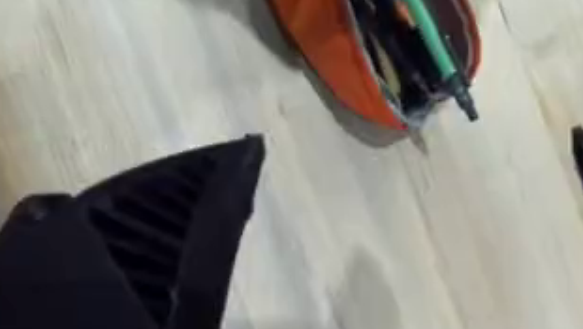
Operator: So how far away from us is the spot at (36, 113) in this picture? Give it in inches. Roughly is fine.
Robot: Approximately 20 inches.
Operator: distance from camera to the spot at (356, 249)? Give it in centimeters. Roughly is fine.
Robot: I'd say 53 centimeters.
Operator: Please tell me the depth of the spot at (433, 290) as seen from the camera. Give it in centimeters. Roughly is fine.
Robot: The camera is 53 centimeters from the spot at (433, 290).
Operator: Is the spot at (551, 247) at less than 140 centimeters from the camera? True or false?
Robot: true
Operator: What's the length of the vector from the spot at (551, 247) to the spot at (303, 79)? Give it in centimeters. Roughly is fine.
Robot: They're about 25 centimeters apart.
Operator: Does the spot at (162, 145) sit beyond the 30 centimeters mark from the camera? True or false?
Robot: true
